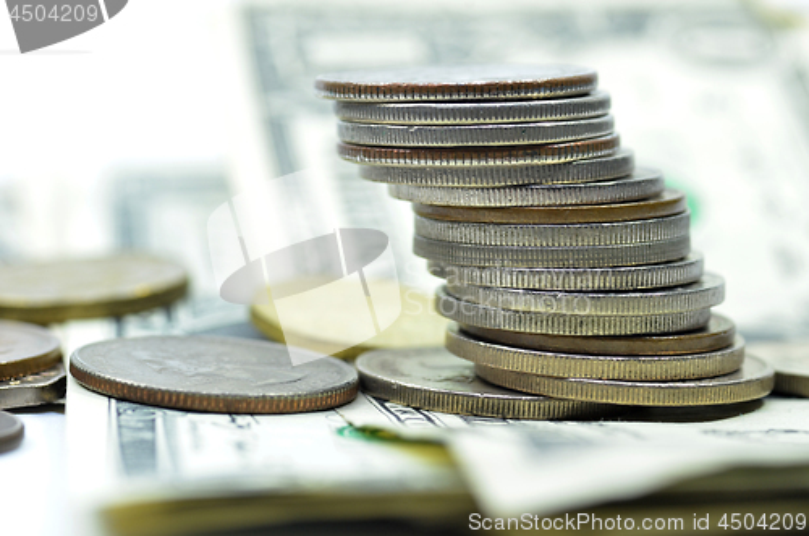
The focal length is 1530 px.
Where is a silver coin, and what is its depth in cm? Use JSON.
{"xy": [460, 81], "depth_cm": 12.6}
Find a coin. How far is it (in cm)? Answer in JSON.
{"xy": [643, 391], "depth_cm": 12.8}
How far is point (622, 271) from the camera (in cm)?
12.8
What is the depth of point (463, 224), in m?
0.131
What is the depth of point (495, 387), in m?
0.135
